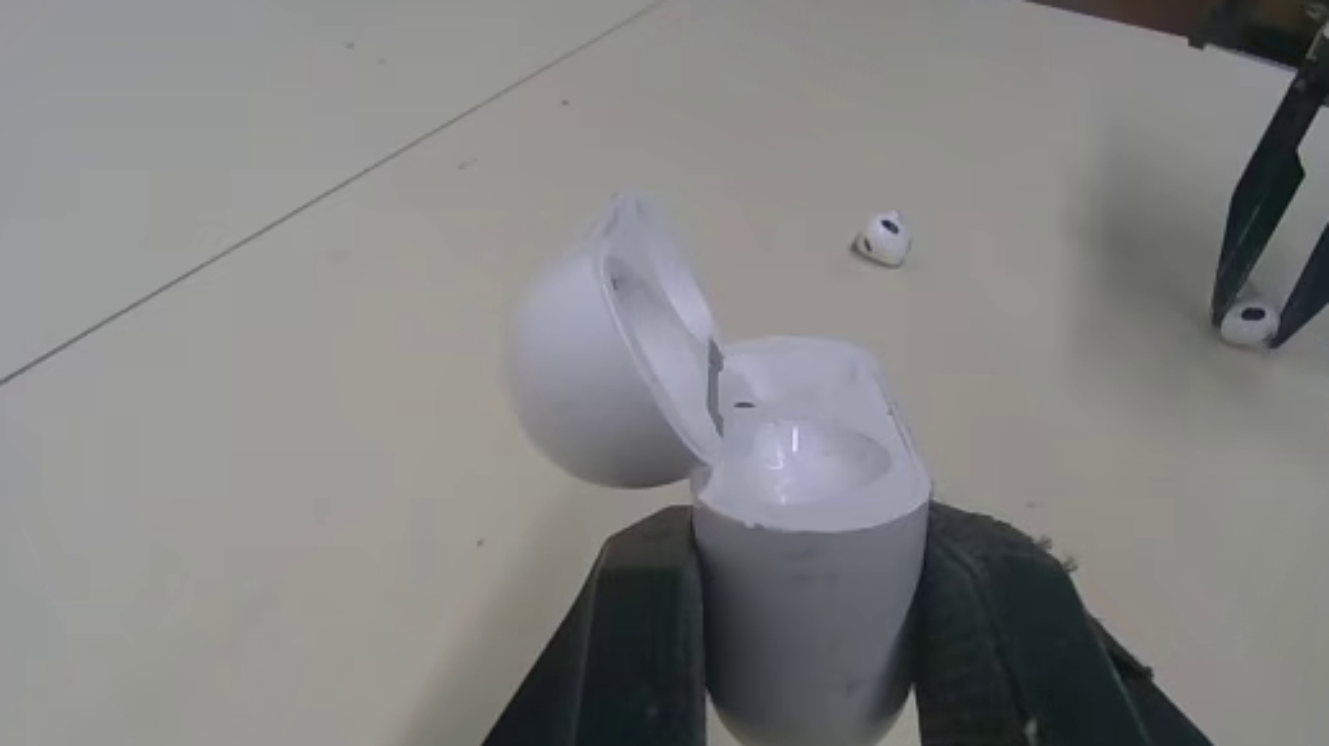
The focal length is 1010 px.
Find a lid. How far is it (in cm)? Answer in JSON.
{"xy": [611, 360], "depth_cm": 8.1}
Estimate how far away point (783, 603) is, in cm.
8.0
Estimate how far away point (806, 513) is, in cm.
8.0
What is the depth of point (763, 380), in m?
0.094
